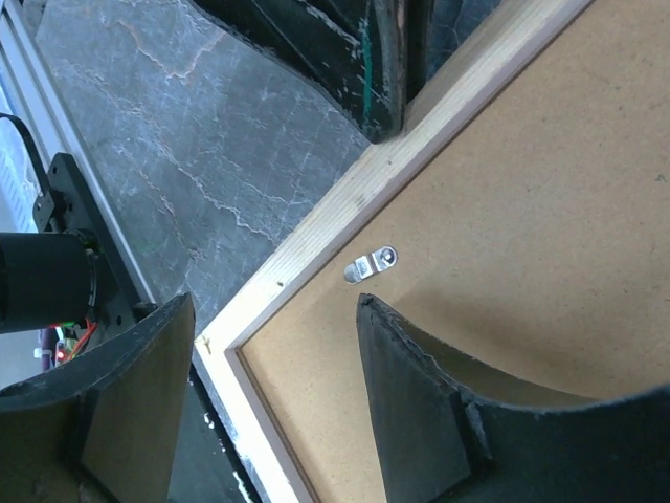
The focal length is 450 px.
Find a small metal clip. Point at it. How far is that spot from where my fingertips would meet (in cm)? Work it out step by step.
Where the fingertips would meet: pixel (274, 304), depth ≈ 15.0 cm
Small metal clip: pixel (375, 262), depth ≈ 16.6 cm
Ahead = object depth − fingertip depth = 16.6 − 15.0 = 1.6 cm
Right of the fingertips ≈ 3.7 cm
Down from the fingertips ≈ -1.3 cm
Distance = √(ahead² + right² + down²) = √(1.6² + 3.7² + (-1.3)²) = 4.2 cm
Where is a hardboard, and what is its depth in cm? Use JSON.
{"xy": [554, 227], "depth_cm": 12.9}
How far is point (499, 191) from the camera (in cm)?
13.8
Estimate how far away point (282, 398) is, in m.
0.197
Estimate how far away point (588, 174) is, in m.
0.123
